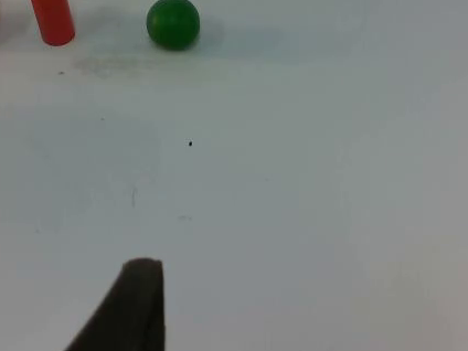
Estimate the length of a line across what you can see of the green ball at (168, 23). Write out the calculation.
True span ≈ 4.2 cm
Edge pixels: (147, 23), (199, 23)
Apparent span = 199 - 147 = 52 px
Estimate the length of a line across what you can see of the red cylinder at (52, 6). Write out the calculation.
True span ≈ 2.8 cm
Edge pixels: (34, 11), (67, 3)
Apparent span = √((67 - 34)² + (11 - 3)²) = 34 px
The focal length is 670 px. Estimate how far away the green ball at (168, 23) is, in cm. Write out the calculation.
Distance from the camera = focal length · true span / apparent span = 670 · 4.2 / 52 = 54.1 cm
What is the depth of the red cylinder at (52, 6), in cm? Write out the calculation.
Distance from the camera = focal length · true span / apparent span = 670 · 2.8 / 34 = 55.2 cm
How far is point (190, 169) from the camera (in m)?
0.485
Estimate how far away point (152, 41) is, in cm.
57.4
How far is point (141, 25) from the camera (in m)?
0.588
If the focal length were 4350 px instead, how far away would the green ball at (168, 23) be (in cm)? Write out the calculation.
Distance from the camera = focal length · true span / apparent span = 4350 · 4.2 / 52 = 351.3 cm
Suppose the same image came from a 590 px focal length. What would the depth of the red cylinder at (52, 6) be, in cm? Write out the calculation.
Distance from the camera = focal length · true span / apparent span = 590 · 2.8 / 34 = 48.6 cm
